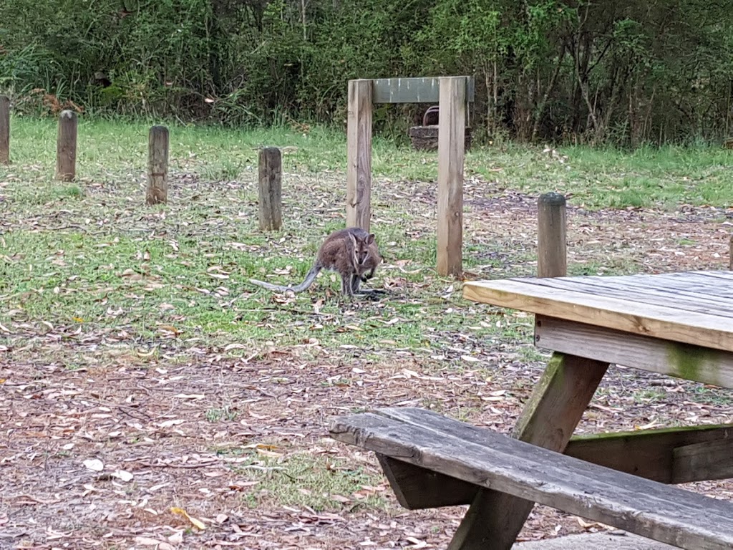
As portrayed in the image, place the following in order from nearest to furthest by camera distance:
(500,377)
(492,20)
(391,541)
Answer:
(391,541) < (500,377) < (492,20)

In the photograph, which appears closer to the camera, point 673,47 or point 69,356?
point 69,356

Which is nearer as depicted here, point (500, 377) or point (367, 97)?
point (500, 377)

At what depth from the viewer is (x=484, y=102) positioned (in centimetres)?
2019

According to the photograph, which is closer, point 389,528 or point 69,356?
point 389,528

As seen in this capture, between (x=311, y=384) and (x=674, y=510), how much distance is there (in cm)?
353

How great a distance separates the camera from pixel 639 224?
12.1 metres

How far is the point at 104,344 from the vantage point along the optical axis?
6.74 meters

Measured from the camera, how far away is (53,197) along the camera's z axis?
1172 centimetres

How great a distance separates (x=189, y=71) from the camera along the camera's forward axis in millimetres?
21922

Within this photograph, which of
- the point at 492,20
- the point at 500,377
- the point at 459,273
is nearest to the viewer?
the point at 500,377

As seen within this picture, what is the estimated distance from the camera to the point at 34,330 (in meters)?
6.98

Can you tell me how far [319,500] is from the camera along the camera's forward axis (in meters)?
4.33

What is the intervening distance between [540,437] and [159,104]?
19.2 meters

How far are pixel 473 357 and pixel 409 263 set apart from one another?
2.81 metres

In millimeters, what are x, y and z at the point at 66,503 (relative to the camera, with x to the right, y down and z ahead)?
(-1181, 901, 4258)

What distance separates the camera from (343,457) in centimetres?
488

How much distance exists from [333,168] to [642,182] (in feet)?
14.2

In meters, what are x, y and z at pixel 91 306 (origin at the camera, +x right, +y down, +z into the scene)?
(-1.92, 0.22, 7.54)

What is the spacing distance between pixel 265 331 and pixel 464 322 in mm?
1417

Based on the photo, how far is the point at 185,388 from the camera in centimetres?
589

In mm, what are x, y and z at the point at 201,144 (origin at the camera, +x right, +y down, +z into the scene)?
(-2658, -2105, 17406)

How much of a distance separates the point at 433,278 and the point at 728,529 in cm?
622
